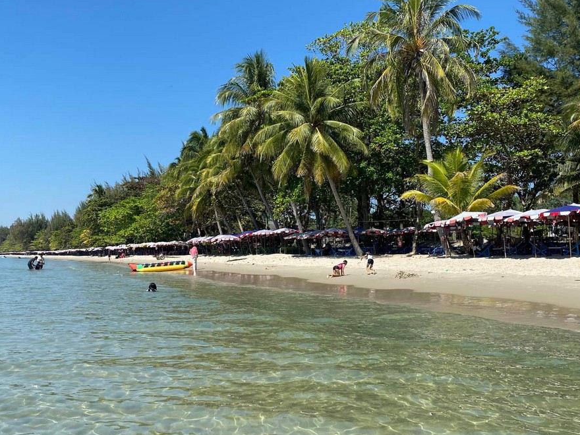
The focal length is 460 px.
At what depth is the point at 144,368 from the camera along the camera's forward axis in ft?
22.7

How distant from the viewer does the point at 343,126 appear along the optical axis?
84.0 feet

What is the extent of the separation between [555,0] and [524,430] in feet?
96.4

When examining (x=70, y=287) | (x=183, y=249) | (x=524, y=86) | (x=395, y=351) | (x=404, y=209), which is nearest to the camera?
(x=395, y=351)

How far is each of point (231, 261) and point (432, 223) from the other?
18.1 m

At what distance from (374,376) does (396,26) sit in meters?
20.8

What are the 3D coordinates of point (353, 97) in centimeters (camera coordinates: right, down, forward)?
(399, -761, 2973)

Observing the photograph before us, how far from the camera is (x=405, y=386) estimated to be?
6020 mm

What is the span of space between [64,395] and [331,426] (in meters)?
3.43

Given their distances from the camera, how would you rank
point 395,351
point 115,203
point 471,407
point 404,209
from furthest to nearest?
point 115,203 → point 404,209 → point 395,351 → point 471,407

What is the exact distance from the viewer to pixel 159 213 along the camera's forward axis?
5260cm

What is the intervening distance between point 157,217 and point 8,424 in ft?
170

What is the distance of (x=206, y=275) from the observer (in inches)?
1082

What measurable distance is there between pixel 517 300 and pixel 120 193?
72944mm

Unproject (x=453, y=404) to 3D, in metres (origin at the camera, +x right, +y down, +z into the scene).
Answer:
(1.85, 2.13, 5.39)

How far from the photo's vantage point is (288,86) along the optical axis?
27.0m

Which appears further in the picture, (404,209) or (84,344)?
(404,209)

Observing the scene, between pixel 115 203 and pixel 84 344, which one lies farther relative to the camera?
pixel 115 203

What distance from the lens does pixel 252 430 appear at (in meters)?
4.69

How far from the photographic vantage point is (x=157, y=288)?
791 inches

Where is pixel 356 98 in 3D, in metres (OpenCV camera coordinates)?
(4.16, -7.49, 29.44)

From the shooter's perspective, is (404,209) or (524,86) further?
(404,209)

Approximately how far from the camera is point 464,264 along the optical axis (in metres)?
20.3
